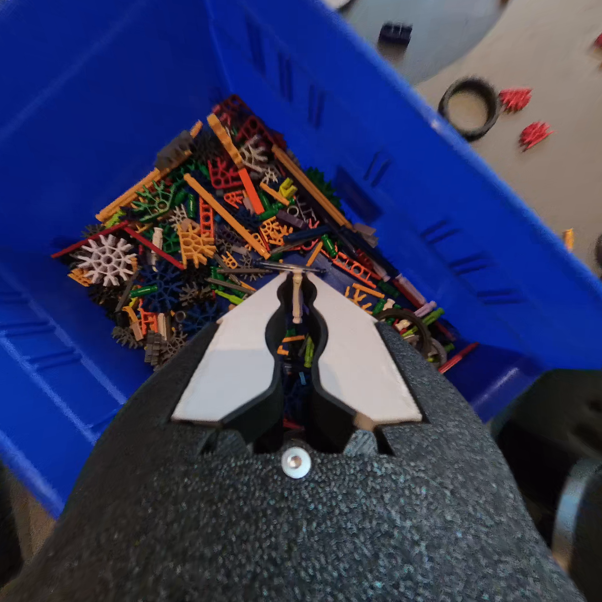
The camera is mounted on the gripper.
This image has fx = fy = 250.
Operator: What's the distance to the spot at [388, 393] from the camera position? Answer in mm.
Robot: 69 millimetres
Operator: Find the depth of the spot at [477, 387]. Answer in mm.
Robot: 153 millimetres
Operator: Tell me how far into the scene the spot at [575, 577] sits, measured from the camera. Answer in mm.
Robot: 103 millimetres
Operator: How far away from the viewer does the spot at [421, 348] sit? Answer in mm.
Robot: 176 millimetres
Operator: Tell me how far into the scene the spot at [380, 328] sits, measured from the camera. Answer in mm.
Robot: 92 millimetres
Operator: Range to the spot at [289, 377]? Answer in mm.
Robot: 191 millimetres
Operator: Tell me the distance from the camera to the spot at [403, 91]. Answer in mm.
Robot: 96 millimetres
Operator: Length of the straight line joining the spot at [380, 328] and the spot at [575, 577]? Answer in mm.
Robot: 132 millimetres
